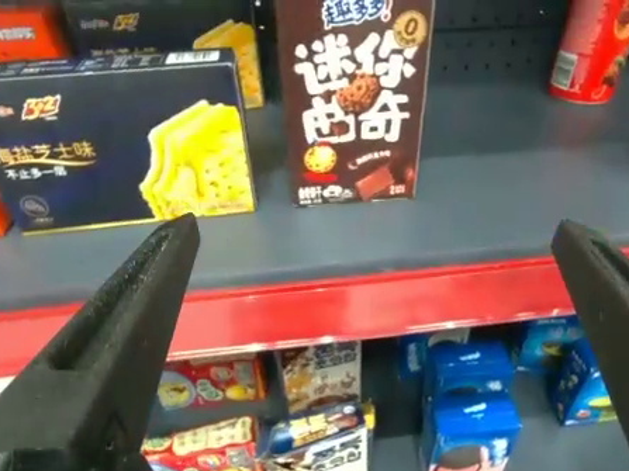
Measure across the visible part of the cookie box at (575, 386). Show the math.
True size ≈ 9.6 cm
Edges: (564, 355), (588, 421)
Apparent size = √((588 − 564)² + (421 − 355)²) = 70 px
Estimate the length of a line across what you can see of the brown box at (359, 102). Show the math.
True size ≈ 8.9 cm
Edges: (284, 102), (424, 102)
Apparent size = 424 − 284 = 140 px
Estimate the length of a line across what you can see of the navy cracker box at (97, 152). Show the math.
True size ≈ 10.5 cm
Edges: (89, 59), (105, 226)
Apparent size = √((105 − 89)² + (226 − 59)²) = 168 px
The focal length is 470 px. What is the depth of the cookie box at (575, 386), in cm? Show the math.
Depth = focal length × true size ÷ apparent size = 470 × 9.6 ÷ 70 = 64.5 cm
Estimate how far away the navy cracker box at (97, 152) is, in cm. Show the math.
Depth = focal length × true size ÷ apparent size = 470 × 10.5 ÷ 168 = 29.4 cm
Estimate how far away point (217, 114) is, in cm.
28.0
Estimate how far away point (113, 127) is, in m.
0.27
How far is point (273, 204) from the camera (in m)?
0.34
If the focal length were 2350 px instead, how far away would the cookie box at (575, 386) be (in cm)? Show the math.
Depth = focal length × true size ÷ apparent size = 2350 × 9.6 ÷ 70 = 322.3 cm
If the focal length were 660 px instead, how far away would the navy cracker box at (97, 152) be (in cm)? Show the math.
Depth = focal length × true size ÷ apparent size = 660 × 10.5 ÷ 168 = 41.2 cm
